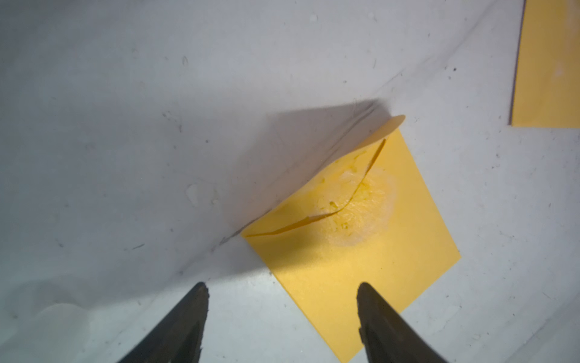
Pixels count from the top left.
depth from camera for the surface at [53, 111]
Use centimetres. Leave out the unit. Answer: 9.1
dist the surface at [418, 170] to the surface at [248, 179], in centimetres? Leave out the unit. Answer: 10.8
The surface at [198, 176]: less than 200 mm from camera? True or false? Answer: true
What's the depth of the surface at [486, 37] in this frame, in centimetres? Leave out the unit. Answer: 12.9
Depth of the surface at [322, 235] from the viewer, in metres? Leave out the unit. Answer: 0.124
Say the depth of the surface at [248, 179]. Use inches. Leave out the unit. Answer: 4.4
